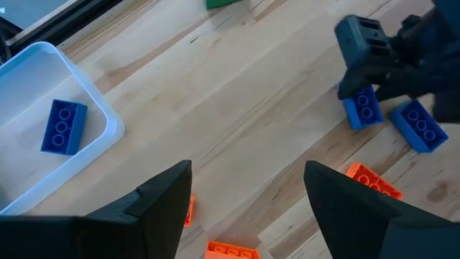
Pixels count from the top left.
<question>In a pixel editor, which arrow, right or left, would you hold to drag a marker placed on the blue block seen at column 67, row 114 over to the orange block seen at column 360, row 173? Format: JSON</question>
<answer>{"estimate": "right"}</answer>
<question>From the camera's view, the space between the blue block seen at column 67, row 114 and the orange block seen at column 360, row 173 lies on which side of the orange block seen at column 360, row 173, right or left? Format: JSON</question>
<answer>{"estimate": "left"}</answer>
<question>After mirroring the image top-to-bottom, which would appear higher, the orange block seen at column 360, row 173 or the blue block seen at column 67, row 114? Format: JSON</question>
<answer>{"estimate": "the orange block"}</answer>
